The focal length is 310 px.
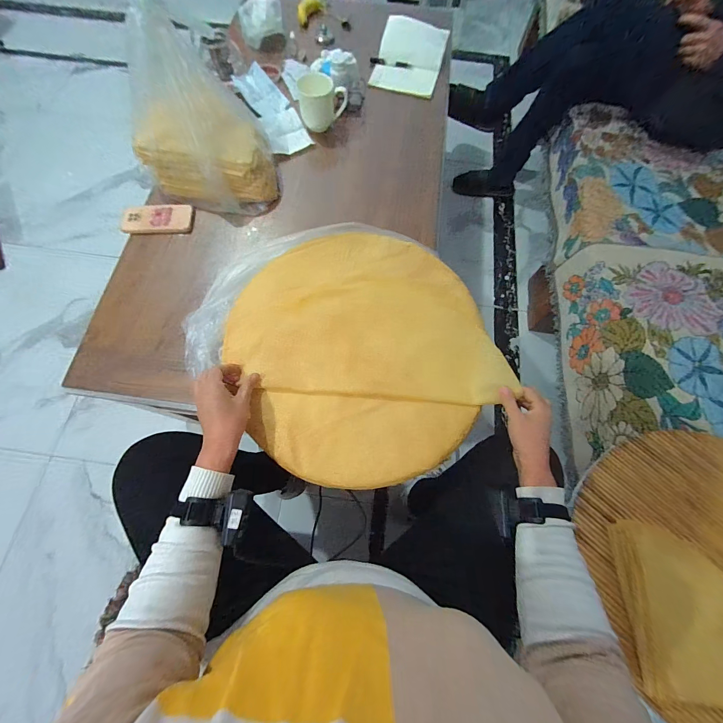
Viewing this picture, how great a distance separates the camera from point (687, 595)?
62.9 centimetres

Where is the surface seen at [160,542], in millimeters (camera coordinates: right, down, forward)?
(-270, 243, 419)

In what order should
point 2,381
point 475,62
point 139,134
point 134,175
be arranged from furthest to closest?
point 475,62, point 134,175, point 2,381, point 139,134

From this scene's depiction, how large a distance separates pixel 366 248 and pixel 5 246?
5.815 ft

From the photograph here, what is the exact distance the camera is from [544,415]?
0.531 m

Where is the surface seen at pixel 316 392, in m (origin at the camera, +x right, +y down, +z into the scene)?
(-0.083, 0.056, 0.576)

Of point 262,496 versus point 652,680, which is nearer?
point 652,680

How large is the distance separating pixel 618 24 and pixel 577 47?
118mm

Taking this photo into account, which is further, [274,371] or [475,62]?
[475,62]

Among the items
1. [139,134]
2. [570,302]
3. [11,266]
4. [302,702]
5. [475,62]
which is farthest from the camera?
[475,62]

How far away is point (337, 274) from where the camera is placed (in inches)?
26.17

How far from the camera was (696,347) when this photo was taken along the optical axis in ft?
2.720

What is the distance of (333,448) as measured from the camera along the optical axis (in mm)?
554

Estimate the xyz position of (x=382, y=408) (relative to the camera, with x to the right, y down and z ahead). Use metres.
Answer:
(0.040, 0.087, 0.581)

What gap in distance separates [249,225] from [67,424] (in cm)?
101.7

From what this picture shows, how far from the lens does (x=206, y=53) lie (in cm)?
88.3

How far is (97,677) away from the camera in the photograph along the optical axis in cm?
29.5

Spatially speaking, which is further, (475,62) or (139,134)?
(475,62)

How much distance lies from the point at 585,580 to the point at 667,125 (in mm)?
1462

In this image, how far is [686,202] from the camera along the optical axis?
1.002 metres

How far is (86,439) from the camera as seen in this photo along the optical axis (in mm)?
1108

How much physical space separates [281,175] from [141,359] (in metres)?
0.586

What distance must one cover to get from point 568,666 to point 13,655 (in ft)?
4.945
